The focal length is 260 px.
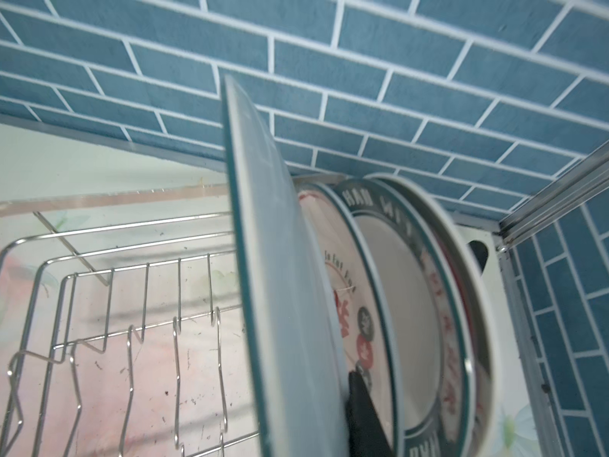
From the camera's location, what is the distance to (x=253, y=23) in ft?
0.865

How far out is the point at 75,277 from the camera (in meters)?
0.301

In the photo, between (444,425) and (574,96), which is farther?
(574,96)

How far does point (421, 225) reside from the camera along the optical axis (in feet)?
0.413

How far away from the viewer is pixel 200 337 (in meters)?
0.283

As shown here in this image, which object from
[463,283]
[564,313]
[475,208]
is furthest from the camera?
[475,208]

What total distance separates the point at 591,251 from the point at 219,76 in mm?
518

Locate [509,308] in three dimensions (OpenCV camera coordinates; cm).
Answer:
(29.8, 10.8, 33.8)

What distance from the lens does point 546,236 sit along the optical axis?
37.3cm

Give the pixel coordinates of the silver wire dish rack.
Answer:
(118, 284)

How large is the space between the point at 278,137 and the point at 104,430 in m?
0.345

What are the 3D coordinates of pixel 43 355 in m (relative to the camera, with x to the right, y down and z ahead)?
(-0.245, 0.113, 0.266)

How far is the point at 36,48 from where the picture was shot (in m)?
0.333

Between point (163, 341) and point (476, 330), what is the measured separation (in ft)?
0.951

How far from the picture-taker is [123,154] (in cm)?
39.0

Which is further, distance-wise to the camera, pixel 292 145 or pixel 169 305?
pixel 292 145

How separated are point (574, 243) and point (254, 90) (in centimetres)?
47.8

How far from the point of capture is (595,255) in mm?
299
